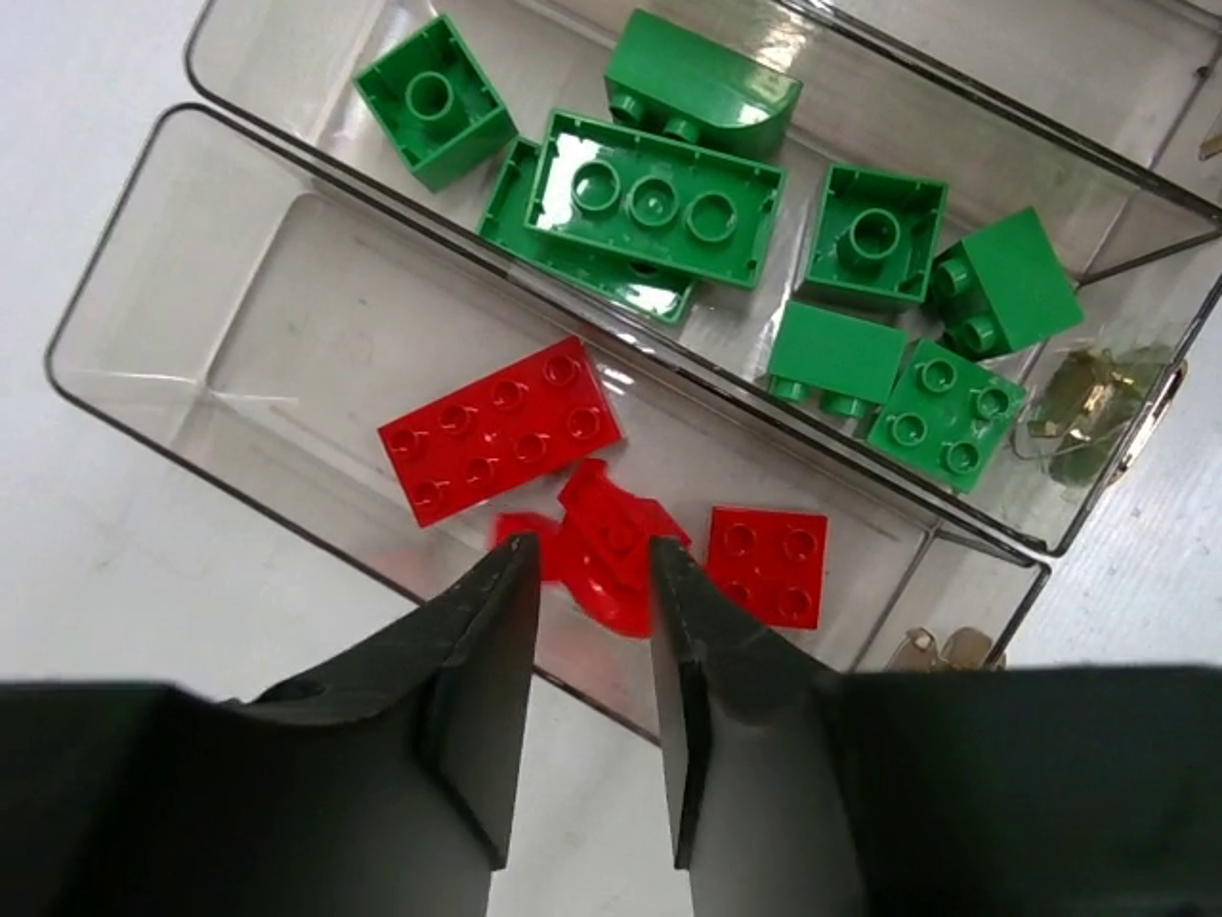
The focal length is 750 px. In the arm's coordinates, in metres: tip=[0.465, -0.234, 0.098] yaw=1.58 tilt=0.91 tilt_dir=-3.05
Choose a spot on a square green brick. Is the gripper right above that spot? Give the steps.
Square green brick: pixel (842, 354)
Going straight down, the gripper lands at: (618, 530)
Error right in the image ≈ 0.058 m
Error up in the image ≈ 0.045 m
Image right, in the arm's axes = (cos(yaw), sin(yaw)) = (cos(1.58), sin(1.58)) = (-0.009, 1.000)
Image up, in the arm's axes = (-sin(yaw), cos(yaw)) = (-1.000, -0.009)
Move = error right * image right + error up * image up = 0.058 * (-0.009, 1.000) + 0.045 * (-1.000, -0.009) = (-0.046, 0.058) m
New position = tip + move = (0.465, -0.234) + (-0.046, 0.058) = (0.419, -0.176) m
Length of the move = sqrt((-0.046)^2 + 0.058^2) = 0.074 m
Lined up (within 0.02 m)? 0.074 >= 0.02, so no
